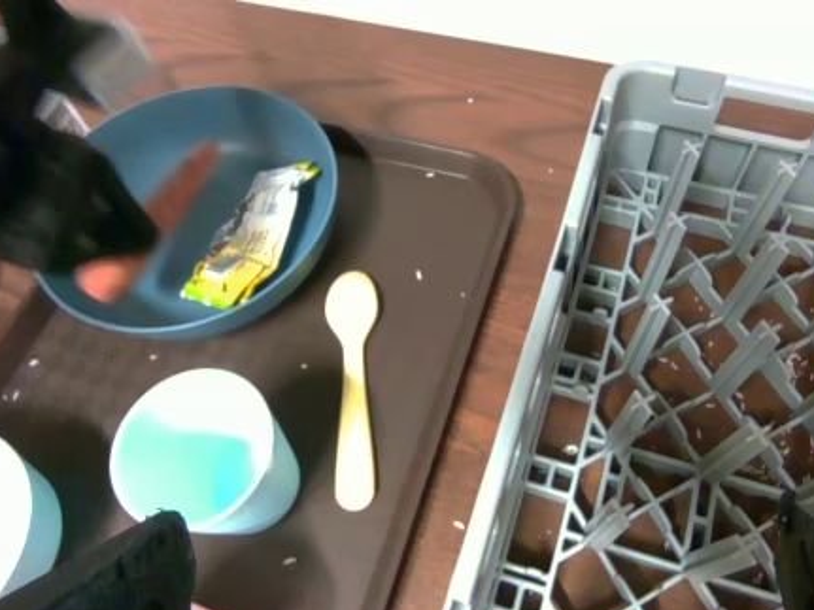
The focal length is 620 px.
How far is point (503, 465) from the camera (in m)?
0.264
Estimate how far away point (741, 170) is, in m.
0.410
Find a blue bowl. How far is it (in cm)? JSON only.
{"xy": [265, 133], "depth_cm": 44.9}
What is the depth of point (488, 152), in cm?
46.8
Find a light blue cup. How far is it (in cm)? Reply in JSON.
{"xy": [203, 463], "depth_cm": 32.5}
